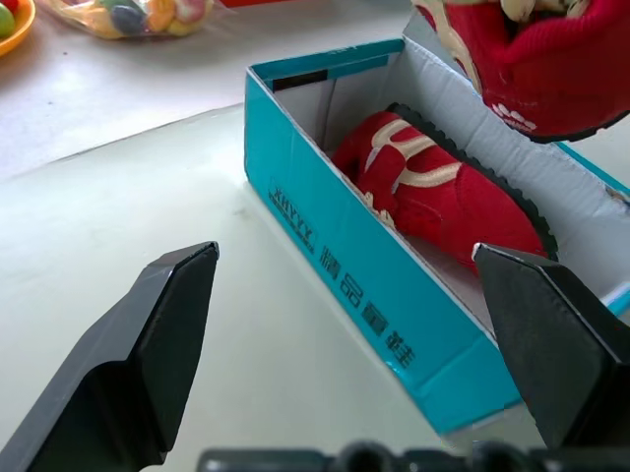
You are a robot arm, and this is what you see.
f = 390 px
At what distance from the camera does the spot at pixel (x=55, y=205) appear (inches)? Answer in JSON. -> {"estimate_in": 9.3}
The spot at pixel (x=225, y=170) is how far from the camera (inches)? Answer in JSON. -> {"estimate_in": 10.7}
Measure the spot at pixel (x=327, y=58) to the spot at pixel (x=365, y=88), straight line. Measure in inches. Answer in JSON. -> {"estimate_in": 1.8}
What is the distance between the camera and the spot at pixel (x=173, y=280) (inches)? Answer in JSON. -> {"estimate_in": 2.9}
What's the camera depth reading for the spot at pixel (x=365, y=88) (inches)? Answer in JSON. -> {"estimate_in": 10.5}
